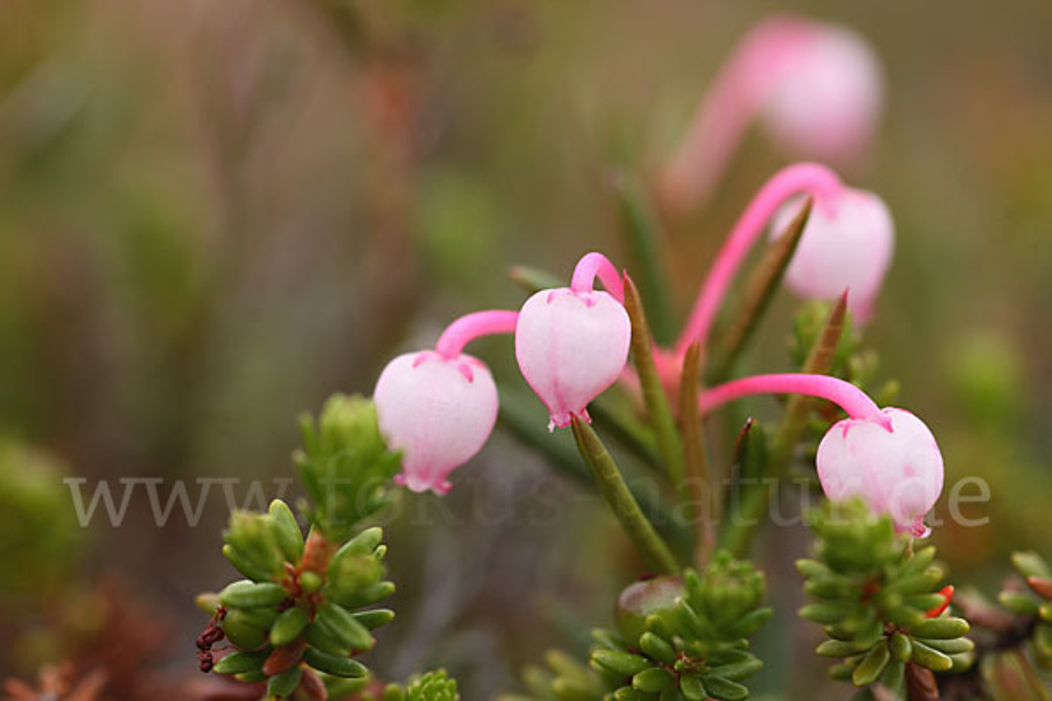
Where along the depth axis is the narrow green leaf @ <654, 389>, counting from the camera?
The camera is 0.074 m from the narrow green leaf @ <654, 389>.
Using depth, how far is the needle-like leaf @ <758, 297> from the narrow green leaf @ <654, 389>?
~0.009 m
